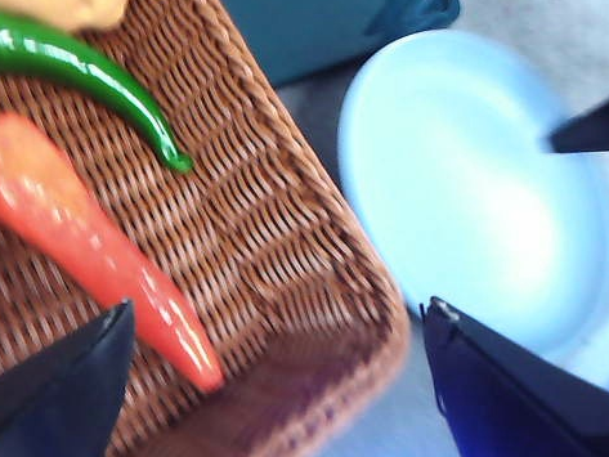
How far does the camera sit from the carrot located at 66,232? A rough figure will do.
approx. 23 centimeters
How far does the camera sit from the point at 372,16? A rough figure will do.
approx. 42 centimeters
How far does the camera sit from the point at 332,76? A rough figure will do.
approx. 38 centimeters
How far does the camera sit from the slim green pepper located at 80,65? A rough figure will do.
approx. 26 centimeters
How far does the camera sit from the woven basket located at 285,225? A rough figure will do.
approx. 28 centimeters
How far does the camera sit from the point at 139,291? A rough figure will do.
approx. 24 centimeters
